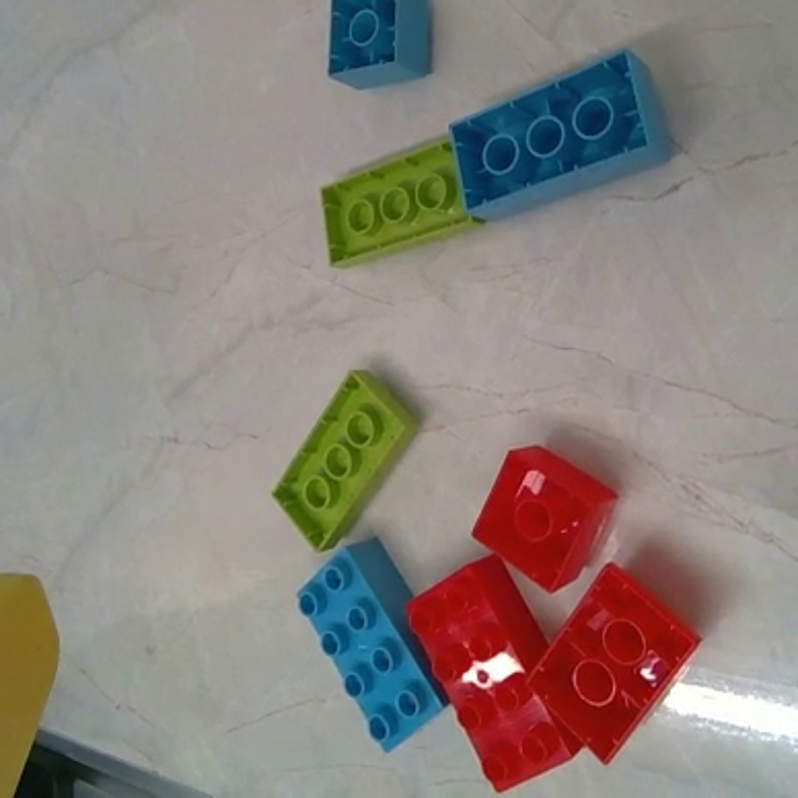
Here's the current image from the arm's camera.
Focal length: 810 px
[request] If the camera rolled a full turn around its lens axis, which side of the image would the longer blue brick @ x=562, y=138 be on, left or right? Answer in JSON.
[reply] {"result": "right"}
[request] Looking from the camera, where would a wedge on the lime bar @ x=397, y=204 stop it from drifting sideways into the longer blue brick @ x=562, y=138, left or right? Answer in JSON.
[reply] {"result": "right"}
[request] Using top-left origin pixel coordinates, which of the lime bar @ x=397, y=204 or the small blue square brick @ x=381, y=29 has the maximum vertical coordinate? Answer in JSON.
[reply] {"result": "the lime bar"}
